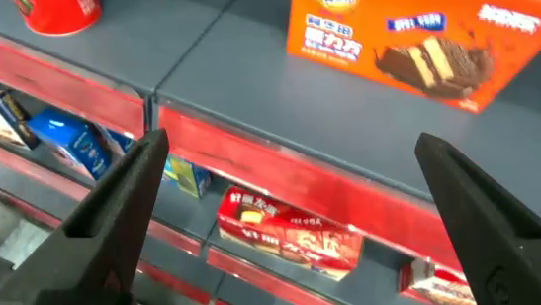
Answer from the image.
- dist the orange box @ 421,37 to pixel 109,107? Tell me briefly.
- Around 265 mm, point to point.
- For this image, determine the depth of the orange box @ 421,37. Tell me briefly.
- The orange box @ 421,37 sits about 241 mm away.
- How much distance lies between pixel 495,242 and pixel 208,69, point to point? Tell me briefly.
- I get 255 mm.
- Does pixel 109,107 lie beyond 400 mm of the camera?
- No
- Do you think pixel 474,16 or pixel 179,151 is closer to the camera? Tell me briefly.
- Looks like pixel 474,16.
